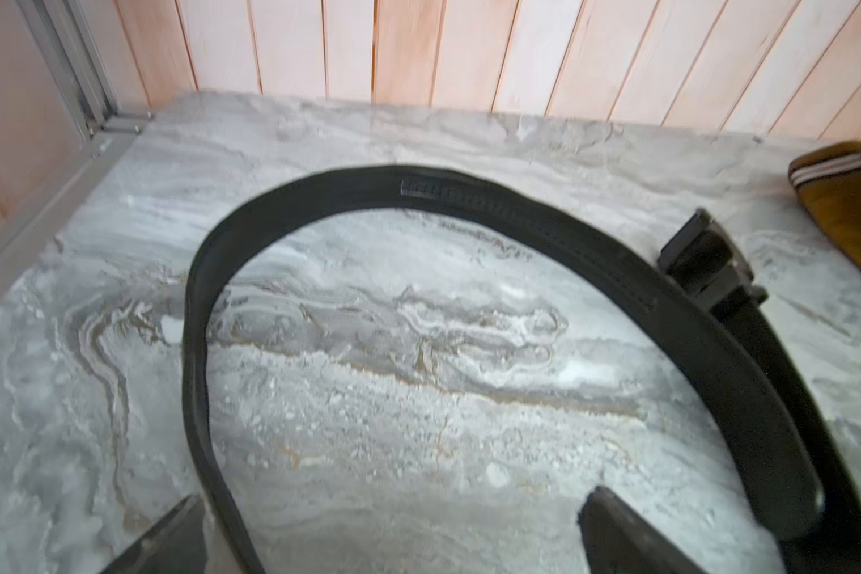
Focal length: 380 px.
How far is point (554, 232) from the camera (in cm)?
25.7
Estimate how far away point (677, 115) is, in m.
0.439
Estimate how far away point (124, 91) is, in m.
0.373
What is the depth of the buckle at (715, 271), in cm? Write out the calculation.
Actual size ≈ 6.3 cm
Endpoints: (675, 233), (747, 301)
Size in the image = √((747 - 675)² + (301 - 233)²) = 99 px
Distance = focal length × actual size / size in the image = 380 × 6.3 / 99 = 24.2 cm
